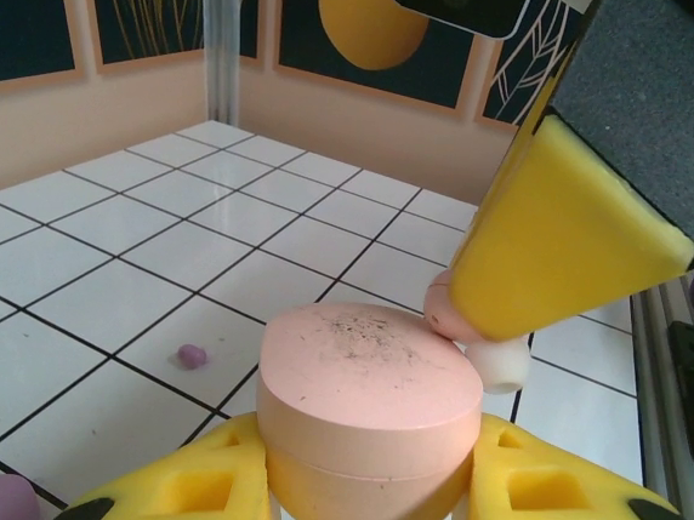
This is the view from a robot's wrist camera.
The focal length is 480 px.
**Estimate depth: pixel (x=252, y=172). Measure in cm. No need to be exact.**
69 cm

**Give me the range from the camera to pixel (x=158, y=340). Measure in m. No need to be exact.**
0.40 m

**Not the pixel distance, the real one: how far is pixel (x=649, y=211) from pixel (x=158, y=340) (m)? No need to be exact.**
0.39 m

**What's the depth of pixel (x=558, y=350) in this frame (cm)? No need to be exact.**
45 cm

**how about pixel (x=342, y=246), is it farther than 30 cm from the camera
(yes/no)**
Yes

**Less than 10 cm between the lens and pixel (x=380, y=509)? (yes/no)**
Yes

